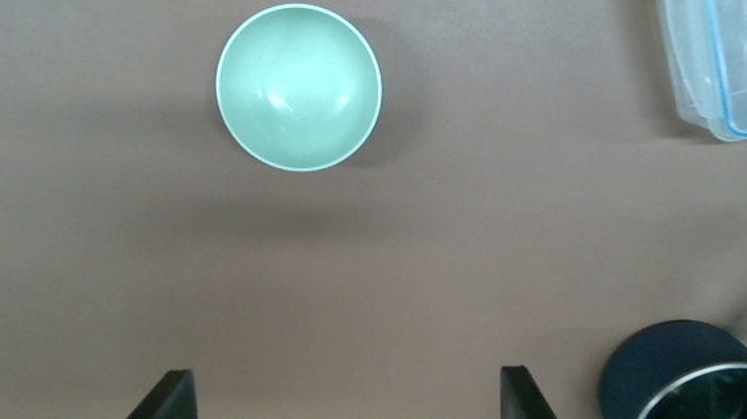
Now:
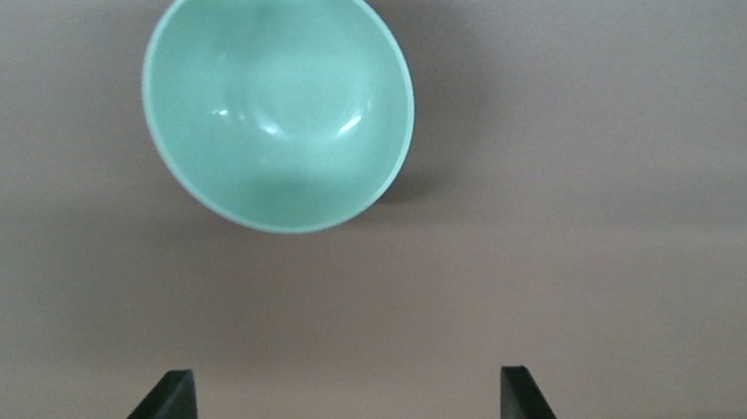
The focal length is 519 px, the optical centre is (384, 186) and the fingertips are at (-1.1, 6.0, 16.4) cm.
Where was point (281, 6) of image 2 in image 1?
[301, 32]
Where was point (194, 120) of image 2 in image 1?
[242, 97]
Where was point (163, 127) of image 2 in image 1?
[223, 99]
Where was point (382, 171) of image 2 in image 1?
[358, 134]
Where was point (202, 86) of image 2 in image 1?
[249, 77]
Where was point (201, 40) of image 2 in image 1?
[252, 48]
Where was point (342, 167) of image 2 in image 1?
[332, 134]
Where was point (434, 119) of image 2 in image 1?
[392, 108]
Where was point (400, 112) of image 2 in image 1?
[372, 96]
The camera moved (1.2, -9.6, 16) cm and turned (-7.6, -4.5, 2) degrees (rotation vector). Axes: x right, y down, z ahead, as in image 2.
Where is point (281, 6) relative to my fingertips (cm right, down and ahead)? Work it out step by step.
Match in image 1: (301, 32)
Lens distortion: small
Corrected for the turn = (301, 32) rotated by (7.6, 4.5, -2) degrees = (333, -42)
Shift in x = 333 − 281 = 52 px
Pixels from centre = 333 − 384 = -51 px
Depth = (focal length × move right − pixels from centre × move ahead) / shift = (519 × 1.2 − (-51) × 16) / 52 = (622.8 − (-816)) / 52 = 1438.8 / 52 = 27.7 cm
Right of the camera = (x − centre x) × depth / focal length = (281 − 384) × 27.7 / 519 = -5.5 cm
Down from the camera = (y − centre y) × depth / focal length = (6 − 186) × 27.7 / 519 = -9.6 cm
From the fingertips = (right, down, depth) − fingertips = (-5.5, -9.6, 27.7) − (-1.1, 6.0, 16.4) = (-4.4, -15.6, 11.3) cm
Between the fingers? no
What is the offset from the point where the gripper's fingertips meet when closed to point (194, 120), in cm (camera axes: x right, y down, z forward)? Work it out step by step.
Match in image 1: (242, 97)
Lens distortion: small
Corrected for the turn = (242, 97) rotated by (7.6, 4.5, -2) degrees = (277, 31)
Shift in y = 31 − 120 = -89 px
Pixels from centre = 31 − 186 = -155 px
Depth = (focal length × move down − pixels from centre × move ahead) / shift = (519 × (-9.6) − (-155) × 16) / (-89) = (-4982.4 − (-2480)) / (-89) = -2502.4 / (-89) = 28.1 cm
Right of the camera = (x − centre x) × depth / focal length = (194 − 384) × 28.1 / 519 = -10.3 cm
Down from the camera = (y − centre y) × depth / focal length = (120 − 186) × 28.1 / 519 = -3.6 cm
From the fingertips = (right, down, depth) − fingertips = (-10.3, -3.6, 28.1) − (-1.1, 6.0, 16.4) = (-9.2, -9.6, 11.7) cm
Between the fingers? no
